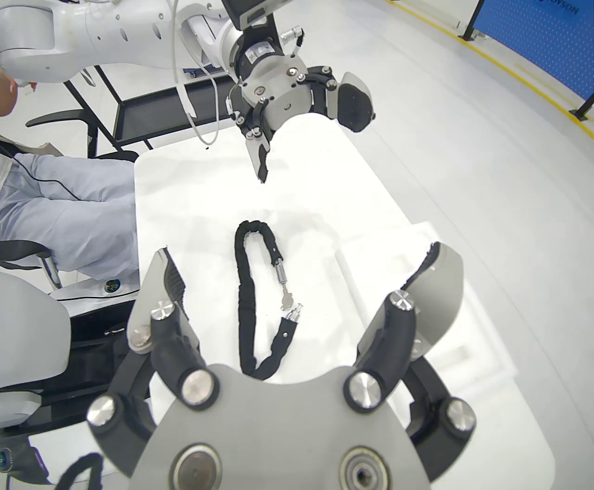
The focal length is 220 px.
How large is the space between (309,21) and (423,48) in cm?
139.7

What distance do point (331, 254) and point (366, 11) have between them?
151.12 inches

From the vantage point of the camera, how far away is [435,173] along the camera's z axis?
4.421ft

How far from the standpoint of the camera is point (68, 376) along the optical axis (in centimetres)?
57.6

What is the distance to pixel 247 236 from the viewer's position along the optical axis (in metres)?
0.501

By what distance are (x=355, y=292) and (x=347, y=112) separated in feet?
1.002

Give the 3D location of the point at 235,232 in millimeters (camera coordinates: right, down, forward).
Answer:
(-121, -11, 507)

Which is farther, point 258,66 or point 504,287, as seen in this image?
point 504,287

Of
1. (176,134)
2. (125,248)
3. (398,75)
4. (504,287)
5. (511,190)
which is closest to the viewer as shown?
(125,248)

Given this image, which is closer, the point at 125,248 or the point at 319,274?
the point at 319,274

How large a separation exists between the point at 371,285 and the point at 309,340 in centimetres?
15.2

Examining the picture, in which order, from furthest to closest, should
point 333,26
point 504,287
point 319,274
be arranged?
point 333,26 > point 504,287 > point 319,274

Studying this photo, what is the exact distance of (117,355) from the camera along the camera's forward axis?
26.33 inches

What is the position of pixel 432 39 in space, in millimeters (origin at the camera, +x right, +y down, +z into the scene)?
(1622, -2198, 2221)

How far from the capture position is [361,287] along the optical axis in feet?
1.308

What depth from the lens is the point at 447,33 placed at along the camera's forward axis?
2300 mm

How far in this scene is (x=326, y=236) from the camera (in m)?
0.493

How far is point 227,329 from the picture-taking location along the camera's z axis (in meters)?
0.413

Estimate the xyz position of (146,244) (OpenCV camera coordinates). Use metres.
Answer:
(-0.325, 0.017, 0.503)

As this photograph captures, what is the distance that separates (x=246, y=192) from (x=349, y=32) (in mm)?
2948

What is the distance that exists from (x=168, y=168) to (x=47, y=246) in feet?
1.256

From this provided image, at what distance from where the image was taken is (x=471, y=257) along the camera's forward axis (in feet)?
3.556
